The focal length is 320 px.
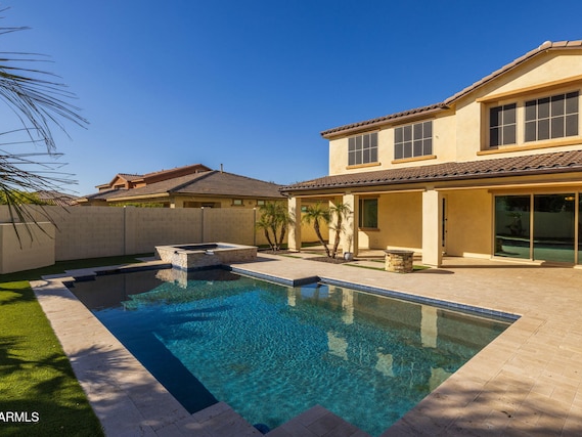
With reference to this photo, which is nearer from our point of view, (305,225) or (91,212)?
(91,212)

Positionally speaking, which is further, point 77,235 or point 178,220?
point 178,220

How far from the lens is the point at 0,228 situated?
1368cm

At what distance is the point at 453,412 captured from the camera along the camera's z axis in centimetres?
446

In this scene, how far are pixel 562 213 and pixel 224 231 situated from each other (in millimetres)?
19177

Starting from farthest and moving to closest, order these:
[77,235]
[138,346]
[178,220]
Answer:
[178,220], [77,235], [138,346]

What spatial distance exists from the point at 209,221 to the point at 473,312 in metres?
17.4

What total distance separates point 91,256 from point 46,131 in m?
19.2

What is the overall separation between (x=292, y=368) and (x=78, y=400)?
3700 mm

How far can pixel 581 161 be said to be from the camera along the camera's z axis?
11.0 m

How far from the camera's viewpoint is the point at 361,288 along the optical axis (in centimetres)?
1199

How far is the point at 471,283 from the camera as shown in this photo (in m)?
11.8

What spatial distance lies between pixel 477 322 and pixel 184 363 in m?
7.60

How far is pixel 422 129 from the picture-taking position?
61.4 ft

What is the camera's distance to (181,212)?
21317mm

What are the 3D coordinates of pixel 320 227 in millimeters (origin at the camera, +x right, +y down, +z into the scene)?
(2479, 773, 26816)

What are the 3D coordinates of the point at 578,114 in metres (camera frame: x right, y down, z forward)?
(12.46, -4.52, 13.88)

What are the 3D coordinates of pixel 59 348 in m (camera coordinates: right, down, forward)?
(-4.52, 2.54, 6.31)

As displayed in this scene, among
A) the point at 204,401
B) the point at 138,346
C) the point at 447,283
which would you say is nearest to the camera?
the point at 204,401

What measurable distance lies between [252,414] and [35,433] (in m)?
2.80

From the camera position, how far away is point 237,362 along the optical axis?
6.83 metres

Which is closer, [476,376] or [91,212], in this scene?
[476,376]

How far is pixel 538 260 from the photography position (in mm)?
15433
